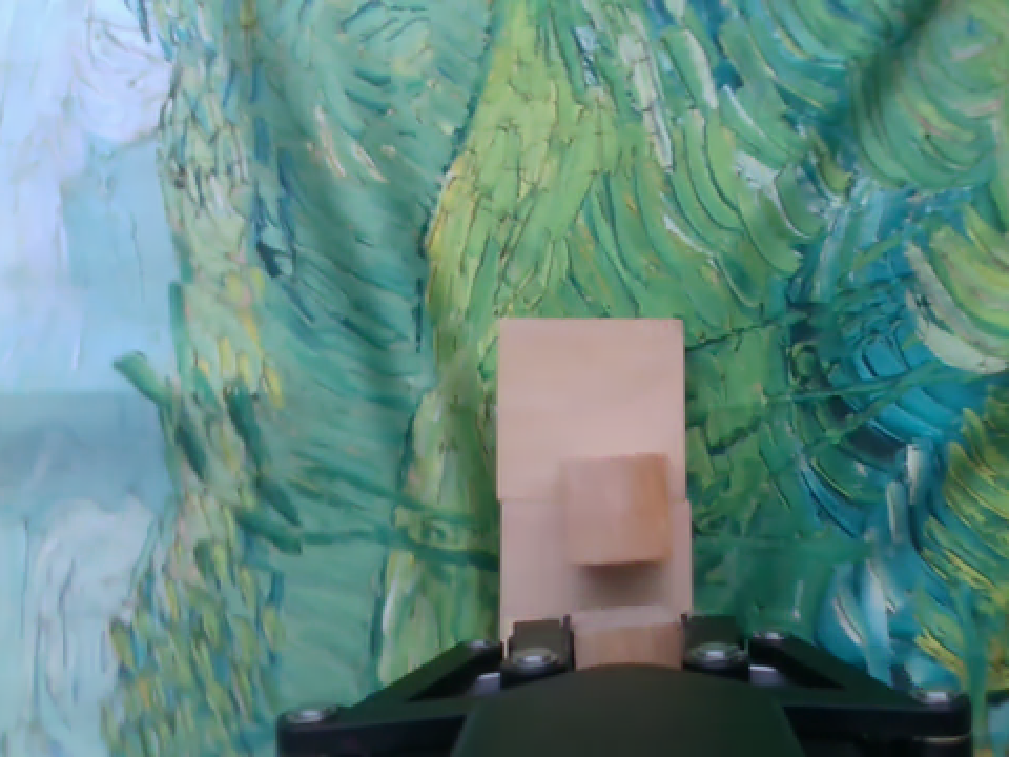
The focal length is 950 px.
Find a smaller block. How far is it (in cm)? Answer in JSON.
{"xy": [614, 486], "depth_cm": 27.5}
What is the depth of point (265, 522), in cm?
36.0
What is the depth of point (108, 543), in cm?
35.9
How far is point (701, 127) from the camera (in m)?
0.374
